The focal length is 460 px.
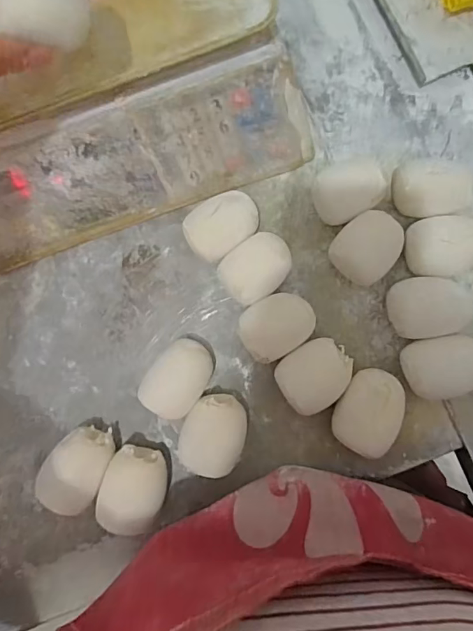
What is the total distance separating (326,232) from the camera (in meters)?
0.417

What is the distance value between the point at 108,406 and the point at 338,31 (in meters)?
0.420

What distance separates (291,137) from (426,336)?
207 millimetres

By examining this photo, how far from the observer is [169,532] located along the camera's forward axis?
0.333 m

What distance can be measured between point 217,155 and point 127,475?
279 mm

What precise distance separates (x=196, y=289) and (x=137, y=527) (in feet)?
0.665

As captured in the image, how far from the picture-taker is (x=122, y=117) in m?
0.370

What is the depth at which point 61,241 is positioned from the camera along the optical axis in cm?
43.1

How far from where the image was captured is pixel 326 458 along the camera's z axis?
40.1cm

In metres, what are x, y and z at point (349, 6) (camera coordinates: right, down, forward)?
(0.112, -0.306, 0.432)

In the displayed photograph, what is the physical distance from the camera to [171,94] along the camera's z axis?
36.5 centimetres

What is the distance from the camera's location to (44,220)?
41.8cm

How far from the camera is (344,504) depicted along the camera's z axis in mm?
347

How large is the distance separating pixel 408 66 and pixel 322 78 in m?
0.083

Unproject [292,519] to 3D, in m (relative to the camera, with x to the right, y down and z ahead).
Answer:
(0.042, 0.148, 0.343)

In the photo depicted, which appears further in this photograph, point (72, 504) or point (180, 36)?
point (72, 504)

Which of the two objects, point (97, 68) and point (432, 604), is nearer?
point (432, 604)

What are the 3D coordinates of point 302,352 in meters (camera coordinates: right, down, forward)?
(0.055, 0.030, 0.376)

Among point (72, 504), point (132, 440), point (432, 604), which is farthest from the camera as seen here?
point (132, 440)

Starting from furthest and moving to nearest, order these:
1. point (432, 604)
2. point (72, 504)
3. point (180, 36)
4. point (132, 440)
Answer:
point (132, 440), point (72, 504), point (180, 36), point (432, 604)

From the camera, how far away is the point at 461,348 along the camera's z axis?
0.360 metres

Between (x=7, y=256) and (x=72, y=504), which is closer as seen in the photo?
(x=72, y=504)

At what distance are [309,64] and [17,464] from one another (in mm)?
461
